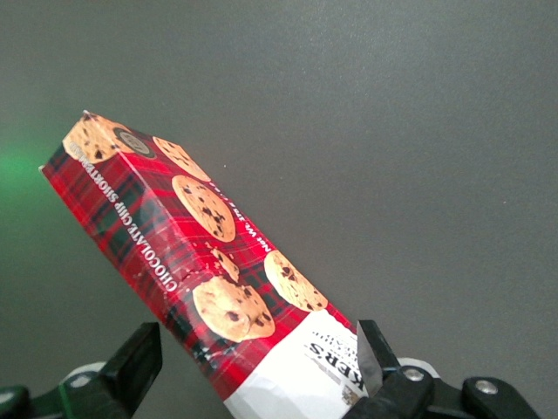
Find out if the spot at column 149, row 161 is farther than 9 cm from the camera yes
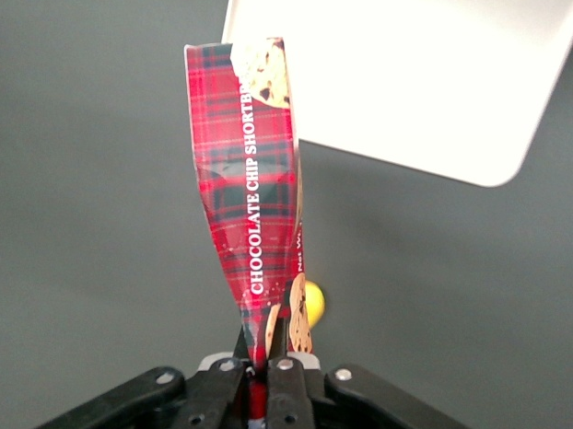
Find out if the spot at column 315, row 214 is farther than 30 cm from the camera yes
